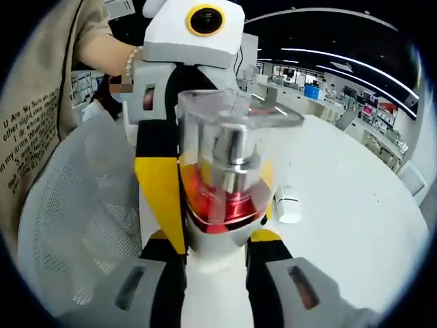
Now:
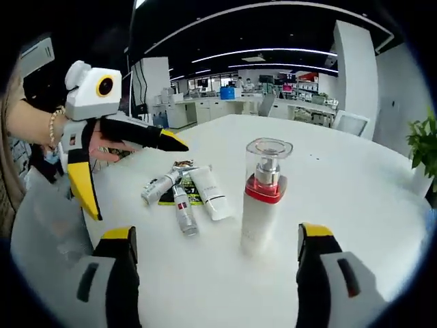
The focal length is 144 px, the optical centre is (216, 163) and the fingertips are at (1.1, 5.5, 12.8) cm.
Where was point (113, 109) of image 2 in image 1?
[221, 61]
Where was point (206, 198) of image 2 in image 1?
[281, 196]
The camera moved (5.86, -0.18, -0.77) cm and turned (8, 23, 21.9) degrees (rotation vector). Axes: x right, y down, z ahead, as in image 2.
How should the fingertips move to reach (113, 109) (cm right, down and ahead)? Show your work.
Same point in image 1: (221, 61)
Lens distortion: too large to triangulate
Depth: about 15.1 cm
Right of the camera: about -14.3 cm
Down from the camera: about -7.5 cm
Offset = (right, down, depth) - fingertips = (-14.3, -7.5, 15.1) - (1.1, 5.5, 12.8) = (-15.4, -13.0, 2.3) cm
Between the fingers? no
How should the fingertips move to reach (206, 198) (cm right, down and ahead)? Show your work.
Same point in image 1: (281, 196)
Lens distortion: too large to triangulate
Depth: about 26.7 cm
Right of the camera = (x - centre x) * depth / focal length = (206 - 216) * 26.7 / 144 = -1.9 cm
Down from the camera = (y - centre y) * depth / focal length = (198 - 163) * 26.7 / 144 = 6.5 cm
Offset = (right, down, depth) - fingertips = (-1.9, 6.5, 26.7) - (1.1, 5.5, 12.8) = (-3.0, 1.0, 13.9) cm
Between the fingers? no
